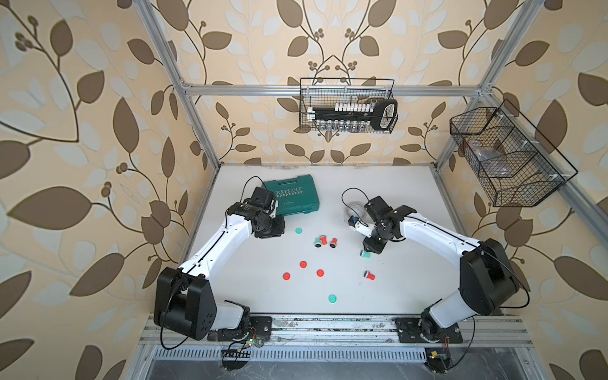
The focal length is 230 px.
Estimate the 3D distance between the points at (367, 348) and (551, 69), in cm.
100.2
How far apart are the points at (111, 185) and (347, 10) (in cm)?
87.2
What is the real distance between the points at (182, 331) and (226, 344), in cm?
38.7
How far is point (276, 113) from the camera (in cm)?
102.9
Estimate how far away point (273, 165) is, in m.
1.247
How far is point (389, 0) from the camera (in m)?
0.724
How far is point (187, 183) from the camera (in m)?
1.023
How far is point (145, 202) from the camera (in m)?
0.764
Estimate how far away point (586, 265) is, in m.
0.589
